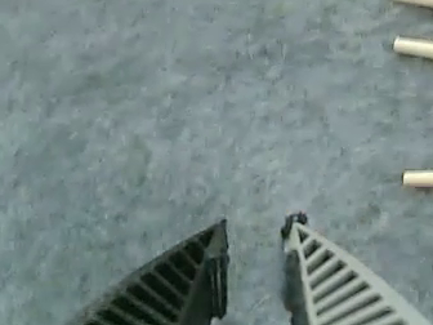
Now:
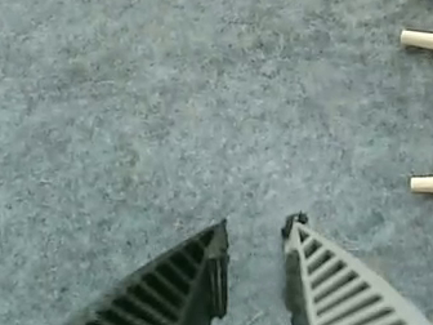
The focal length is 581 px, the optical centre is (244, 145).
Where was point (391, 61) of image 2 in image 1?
[385, 67]
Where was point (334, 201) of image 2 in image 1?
[334, 195]
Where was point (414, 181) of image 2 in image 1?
[406, 176]
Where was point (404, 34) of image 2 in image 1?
[396, 42]
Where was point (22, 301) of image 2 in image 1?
[45, 289]
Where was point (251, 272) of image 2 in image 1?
[259, 260]
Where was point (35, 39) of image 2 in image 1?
[53, 46]
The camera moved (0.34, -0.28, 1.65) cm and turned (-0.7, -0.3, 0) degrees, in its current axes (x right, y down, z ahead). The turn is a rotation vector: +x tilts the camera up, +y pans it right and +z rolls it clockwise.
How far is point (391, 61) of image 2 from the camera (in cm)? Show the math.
Same point in image 1: (385, 67)
Lens distortion: small
Without the rotation = (385, 67) rotated by (0.7, 0.3, 0) degrees = (388, 60)
Disparity in x = 388 - 391 = -3 px, too small to triangulate
Estimated depth: about 18.7 cm
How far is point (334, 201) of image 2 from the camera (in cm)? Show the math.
Same point in image 1: (334, 195)
Lens distortion: small
Without the rotation = (334, 195) rotated by (0.7, 0.3, 0) degrees = (337, 188)
Disparity in y = 188 - 201 = -13 px
Pixels from centre = 188 - 145 = 43 px
Depth = (focal length * move down - pixels from centre * move ahead) / disparity = (581 * (-0.28) - 43 * 1.65) / (-13) = (-162.68 - 70.95) / (-13) = -233.63 / (-13) = 18.0 cm
